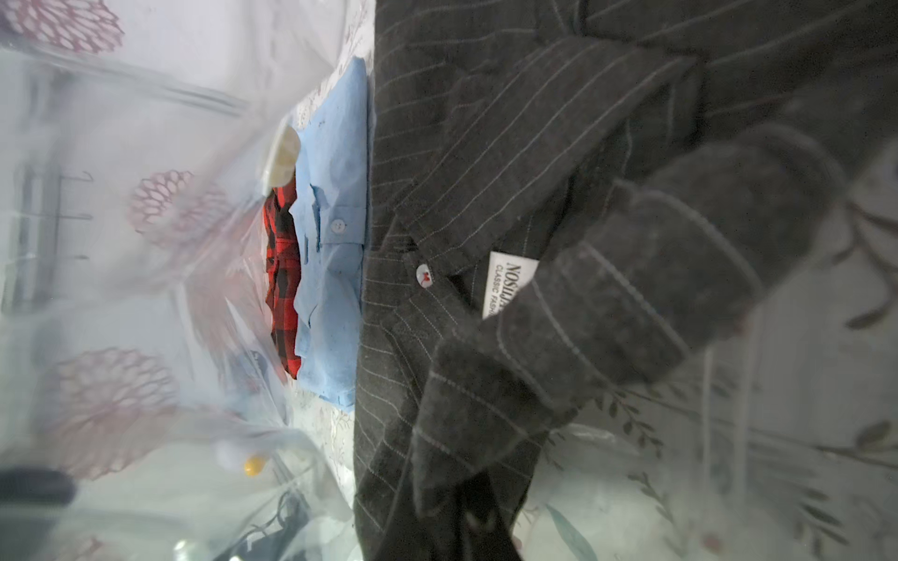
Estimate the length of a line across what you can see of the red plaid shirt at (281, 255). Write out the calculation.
Actual size ≈ 23.5 cm
Opposite edges: (280, 188), (285, 368)
Apparent size = √((285 − 280)² + (368 − 188)²) = 180 px
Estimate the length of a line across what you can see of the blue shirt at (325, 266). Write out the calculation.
Actual size ≈ 27.3 cm
Opposite edges: (320, 396), (332, 90)
Apparent size = √((332 − 320)² + (396 − 90)²) = 306 px
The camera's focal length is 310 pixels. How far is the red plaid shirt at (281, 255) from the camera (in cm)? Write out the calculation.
Depth = focal length × actual size ÷ apparent size = 310 × 23.5 ÷ 180 = 40.5 cm
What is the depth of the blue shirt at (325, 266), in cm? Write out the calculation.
Depth = focal length × actual size ÷ apparent size = 310 × 27.3 ÷ 306 = 27.7 cm
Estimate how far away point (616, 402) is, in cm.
11.3
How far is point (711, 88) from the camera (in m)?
0.08
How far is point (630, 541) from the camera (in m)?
0.11
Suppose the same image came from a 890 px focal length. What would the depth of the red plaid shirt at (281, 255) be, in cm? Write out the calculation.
Depth = focal length × actual size ÷ apparent size = 890 × 23.5 ÷ 180 = 116.2 cm
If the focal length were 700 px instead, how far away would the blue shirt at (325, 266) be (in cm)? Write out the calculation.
Depth = focal length × actual size ÷ apparent size = 700 × 27.3 ÷ 306 = 62.5 cm
